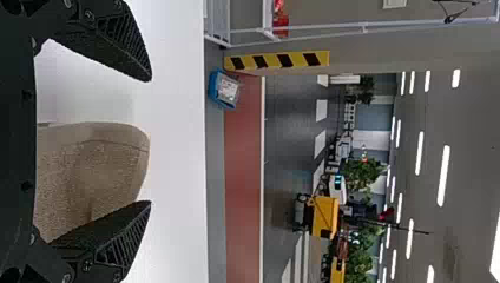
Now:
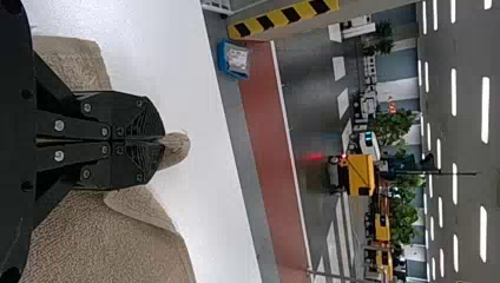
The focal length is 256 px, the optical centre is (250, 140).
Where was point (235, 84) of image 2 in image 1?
[220, 112]
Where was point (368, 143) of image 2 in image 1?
[337, 186]
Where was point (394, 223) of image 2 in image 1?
[349, 269]
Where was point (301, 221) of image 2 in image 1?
[259, 255]
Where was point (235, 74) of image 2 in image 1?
[222, 103]
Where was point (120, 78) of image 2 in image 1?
hidden
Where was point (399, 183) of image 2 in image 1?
[360, 229]
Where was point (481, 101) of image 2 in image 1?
[441, 167]
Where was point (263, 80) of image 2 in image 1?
[248, 112]
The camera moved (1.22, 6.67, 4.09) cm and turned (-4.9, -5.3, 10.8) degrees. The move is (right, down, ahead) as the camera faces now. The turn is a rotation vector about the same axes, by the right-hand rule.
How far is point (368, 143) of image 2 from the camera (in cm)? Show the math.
In image 1: (337, 186)
Lens distortion: small
With the camera's turn undone = (337, 186) rotated by (4.9, 5.3, -10.8) degrees = (369, 145)
Shift in y = 145 - 143 = 2 px, too small to triangulate
Depth ≈ 675.3 cm
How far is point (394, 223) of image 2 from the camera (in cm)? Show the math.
In image 1: (349, 269)
Lens distortion: small
With the camera's turn undone = (349, 269) rotated by (4.9, 5.3, -10.8) degrees = (394, 225)
Shift in y = 225 - 223 = 2 px, too small to triangulate
Depth ≈ 913.1 cm
